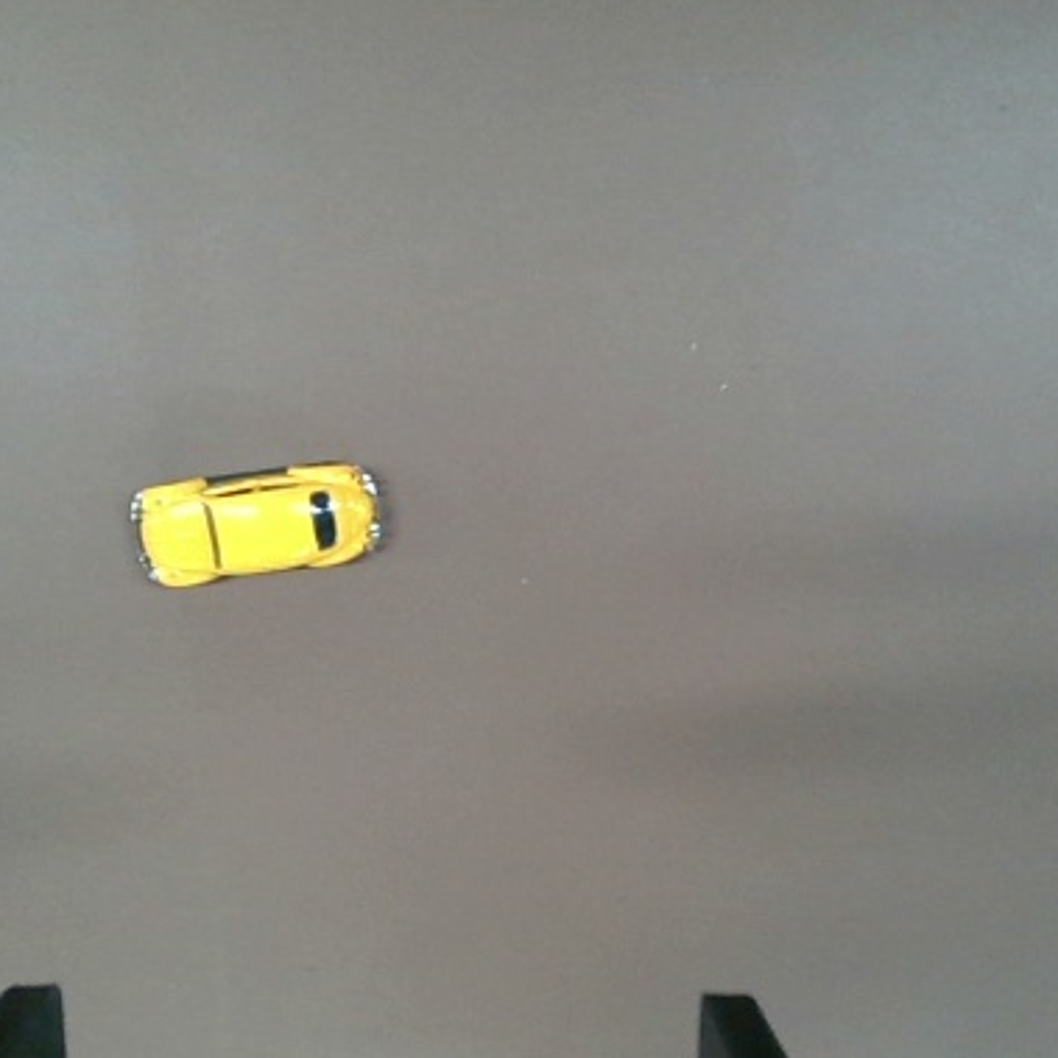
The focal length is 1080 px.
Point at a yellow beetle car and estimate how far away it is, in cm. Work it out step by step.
Pixel: (210, 529)
Edges: (140, 539), (381, 506)
Apparent span = √((381 − 140)² + (539 − 506)²) = 243 px
True span ≈ 11.0 cm
Depth = focal length × true span ÷ apparent span = 1080 × 11.0 ÷ 243 = 48.9 cm
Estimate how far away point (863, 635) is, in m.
0.524
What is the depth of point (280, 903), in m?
0.557
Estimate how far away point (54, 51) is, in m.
0.458
